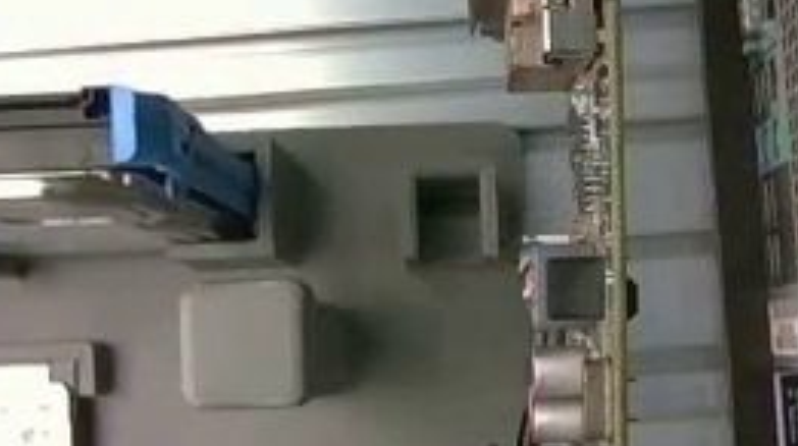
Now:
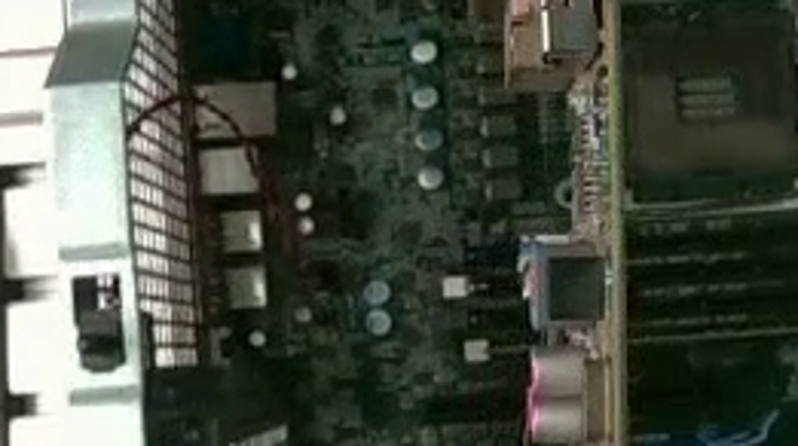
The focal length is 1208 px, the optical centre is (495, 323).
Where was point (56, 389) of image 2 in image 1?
hidden
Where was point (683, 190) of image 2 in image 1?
out of view
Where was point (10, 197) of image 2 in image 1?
[533, 161]
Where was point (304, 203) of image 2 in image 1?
out of view
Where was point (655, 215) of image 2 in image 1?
out of view
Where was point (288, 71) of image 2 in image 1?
out of view
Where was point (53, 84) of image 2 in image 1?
out of view
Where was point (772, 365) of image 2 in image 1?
out of view
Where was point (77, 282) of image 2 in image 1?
out of view
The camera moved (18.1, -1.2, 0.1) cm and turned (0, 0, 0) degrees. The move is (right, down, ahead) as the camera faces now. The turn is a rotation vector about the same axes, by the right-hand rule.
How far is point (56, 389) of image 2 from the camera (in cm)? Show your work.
Match in image 1: hidden, so can't triangulate
Depth by eye ≈ 41.4 cm
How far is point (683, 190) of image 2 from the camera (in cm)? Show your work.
Match in image 1: out of view, so can't triangulate
Depth by eye ≈ 39.4 cm
